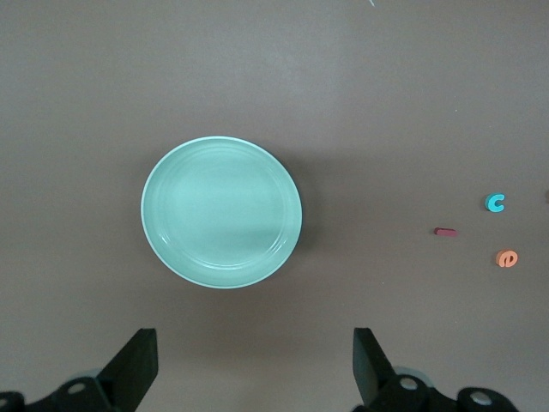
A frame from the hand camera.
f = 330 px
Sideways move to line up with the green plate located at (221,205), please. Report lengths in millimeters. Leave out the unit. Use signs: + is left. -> +62
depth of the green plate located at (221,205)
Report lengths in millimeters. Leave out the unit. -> 432
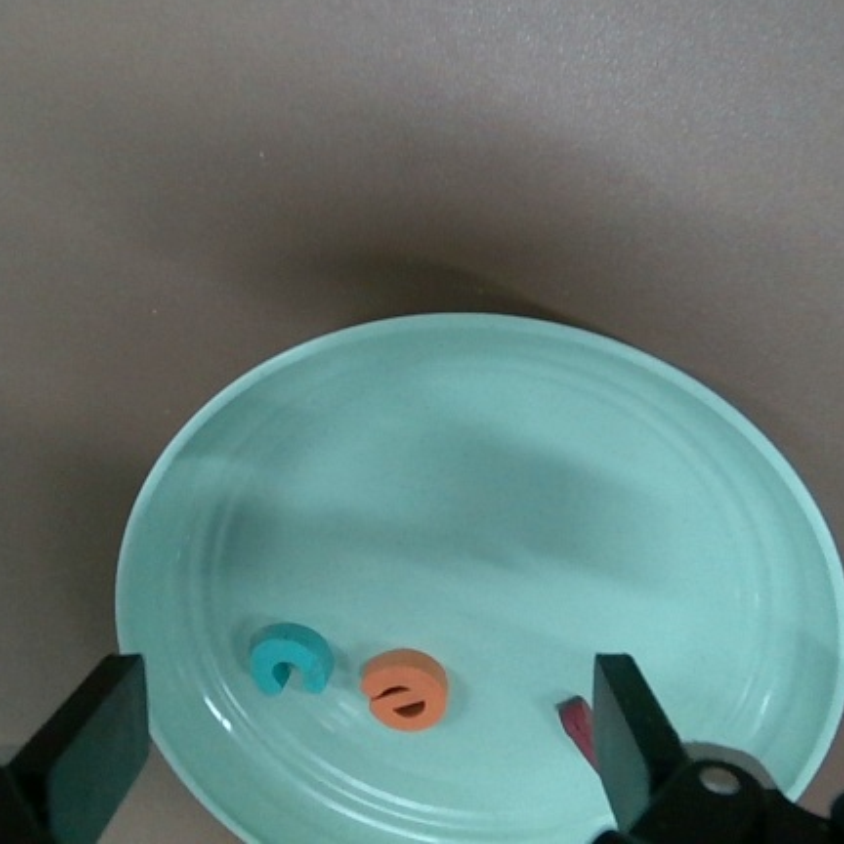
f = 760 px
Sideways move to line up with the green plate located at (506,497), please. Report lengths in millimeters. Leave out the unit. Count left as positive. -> -35
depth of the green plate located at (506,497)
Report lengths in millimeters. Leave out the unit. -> 212
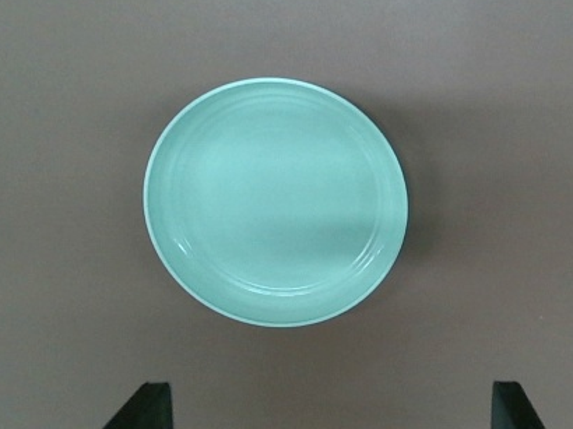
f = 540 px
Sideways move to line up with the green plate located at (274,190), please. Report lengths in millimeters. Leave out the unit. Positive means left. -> +64
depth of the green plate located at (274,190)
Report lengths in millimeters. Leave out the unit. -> 428
